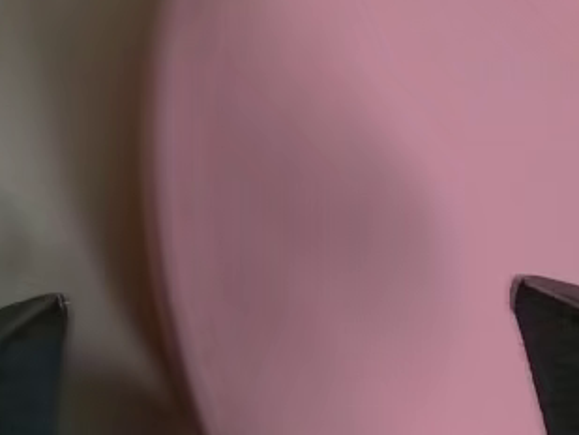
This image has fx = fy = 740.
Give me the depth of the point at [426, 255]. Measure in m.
It's 0.160 metres away.
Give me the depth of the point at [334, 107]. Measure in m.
It's 0.148 metres away.
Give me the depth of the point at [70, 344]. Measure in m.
It's 0.105 metres away.
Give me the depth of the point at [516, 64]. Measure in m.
It's 0.197 metres away.
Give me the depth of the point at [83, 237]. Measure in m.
It's 0.109 metres away.
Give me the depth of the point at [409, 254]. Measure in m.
It's 0.156 metres away.
